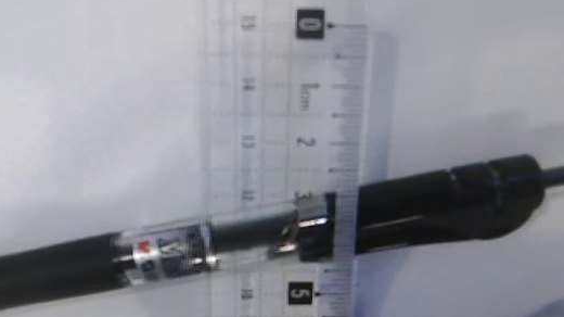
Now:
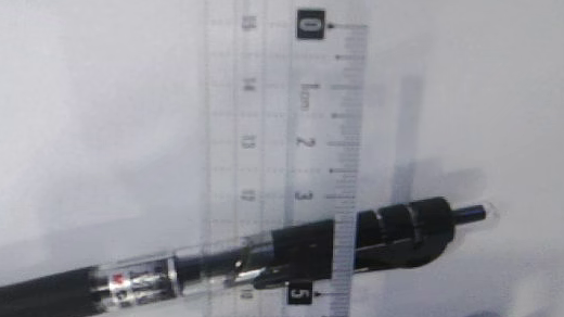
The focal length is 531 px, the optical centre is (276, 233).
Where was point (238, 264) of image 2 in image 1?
[284, 231]
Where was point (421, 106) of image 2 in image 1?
[504, 47]
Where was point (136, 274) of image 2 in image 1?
[165, 241]
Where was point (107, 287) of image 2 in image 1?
[132, 256]
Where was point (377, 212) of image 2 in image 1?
[451, 172]
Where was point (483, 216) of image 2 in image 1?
out of view
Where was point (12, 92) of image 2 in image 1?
[27, 31]
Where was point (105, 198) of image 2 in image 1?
[131, 155]
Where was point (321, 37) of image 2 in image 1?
moved
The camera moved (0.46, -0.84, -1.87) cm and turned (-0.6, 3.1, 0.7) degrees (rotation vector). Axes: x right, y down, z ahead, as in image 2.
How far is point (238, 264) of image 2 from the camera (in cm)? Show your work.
In image 1: (284, 231)
Lens distortion: small
Without the rotation = (284, 231) rotated by (0.6, -3.1, -0.7) degrees = (255, 226)
Shift in y = 226 - 264 = -38 px
Pixels from centre = 226 - 233 = -7 px
Depth = (focal length * move down - pixels from centre * move ahead) / shift = (531 * (-0.84) - (-7) * (-1.87)) / (-38) = (-446.04 - 13.09) / (-38) = -459.13 / (-38) = 12.1 cm
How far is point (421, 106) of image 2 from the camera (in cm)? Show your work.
In image 1: (504, 47)
Lens distortion: small
Without the rotation = (504, 47) rotated by (0.6, -3.1, -0.7) degrees = (469, 42)
Shift in y = 42 - 106 = -64 px
Pixels from centre = 42 - 233 = -191 px
Depth = (focal length * move down - pixels from centre * move ahead) / shift = (531 * (-0.84) - (-191) * (-1.87)) / (-64) = (-446.04 - 357.17) / (-64) = -803.21 / (-64) = 12.6 cm
